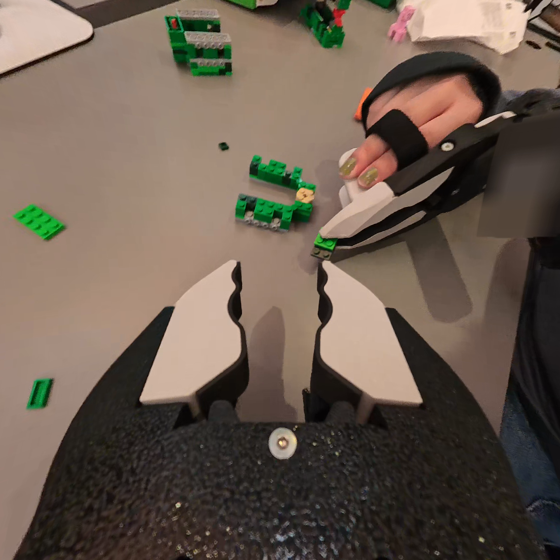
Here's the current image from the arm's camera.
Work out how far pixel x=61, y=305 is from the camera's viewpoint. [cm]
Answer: approximately 16.1 centimetres
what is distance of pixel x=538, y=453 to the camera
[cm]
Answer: approximately 20.7 centimetres
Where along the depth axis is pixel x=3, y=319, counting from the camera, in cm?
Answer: approximately 15.2 centimetres
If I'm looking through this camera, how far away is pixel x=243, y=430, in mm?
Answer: approximately 52 millimetres
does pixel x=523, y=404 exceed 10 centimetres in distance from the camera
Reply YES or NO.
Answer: YES
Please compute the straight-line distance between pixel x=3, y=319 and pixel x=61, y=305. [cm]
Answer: approximately 3.2 centimetres
